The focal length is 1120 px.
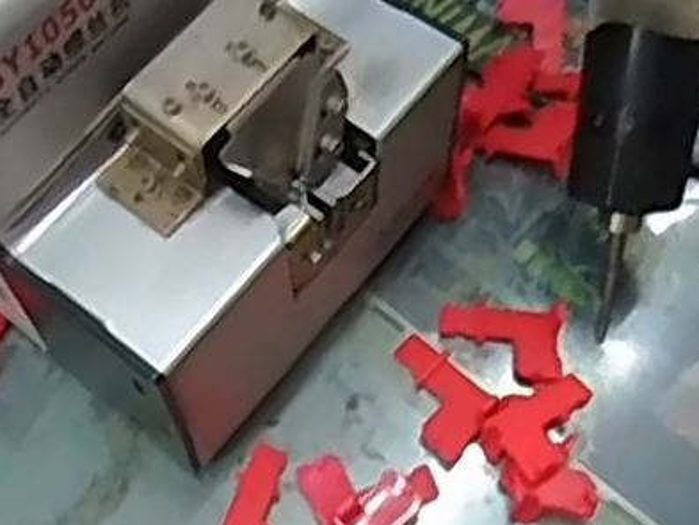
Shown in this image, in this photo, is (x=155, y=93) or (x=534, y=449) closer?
(x=155, y=93)

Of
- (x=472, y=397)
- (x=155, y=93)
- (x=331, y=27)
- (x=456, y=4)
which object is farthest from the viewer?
(x=456, y=4)

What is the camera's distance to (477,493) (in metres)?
0.328

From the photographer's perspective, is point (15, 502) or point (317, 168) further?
point (15, 502)

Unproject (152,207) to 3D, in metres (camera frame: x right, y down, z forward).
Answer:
(-0.049, -0.014, 0.276)

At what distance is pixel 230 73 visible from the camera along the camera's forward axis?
267 millimetres

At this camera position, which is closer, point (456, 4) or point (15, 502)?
point (15, 502)

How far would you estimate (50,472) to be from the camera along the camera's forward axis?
32.8 cm

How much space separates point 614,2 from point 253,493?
0.557 ft

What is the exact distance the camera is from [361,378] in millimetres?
344

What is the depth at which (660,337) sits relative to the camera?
13.82 inches

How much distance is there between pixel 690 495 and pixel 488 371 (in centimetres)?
6.7

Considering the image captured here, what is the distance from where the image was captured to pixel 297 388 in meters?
0.343

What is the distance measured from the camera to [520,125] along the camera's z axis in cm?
38.3

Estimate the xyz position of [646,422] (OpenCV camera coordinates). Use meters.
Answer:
(0.088, 0.048, 0.338)

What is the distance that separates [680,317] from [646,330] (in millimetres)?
11

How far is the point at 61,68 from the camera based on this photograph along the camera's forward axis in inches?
9.87

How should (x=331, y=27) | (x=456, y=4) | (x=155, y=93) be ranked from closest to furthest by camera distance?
(x=155, y=93), (x=331, y=27), (x=456, y=4)

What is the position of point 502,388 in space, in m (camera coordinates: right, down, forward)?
(0.046, 0.038, 0.342)

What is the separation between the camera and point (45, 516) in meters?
0.323

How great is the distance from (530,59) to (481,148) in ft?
0.117

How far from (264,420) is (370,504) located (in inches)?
1.68

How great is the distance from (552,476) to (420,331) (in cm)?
6.1
